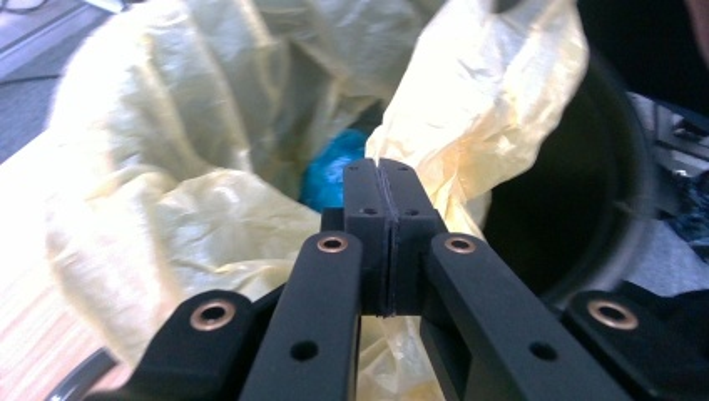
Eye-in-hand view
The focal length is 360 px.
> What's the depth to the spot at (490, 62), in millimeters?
168 mm
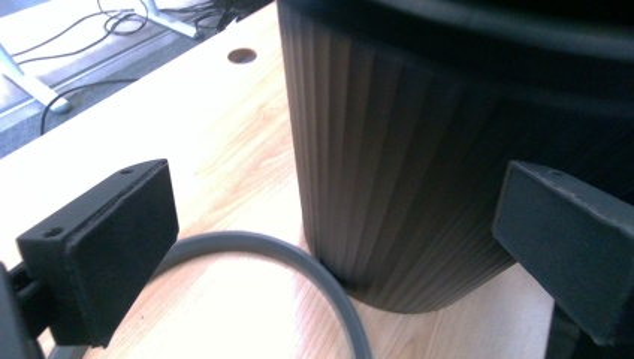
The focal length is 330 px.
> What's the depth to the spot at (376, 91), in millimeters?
116 mm
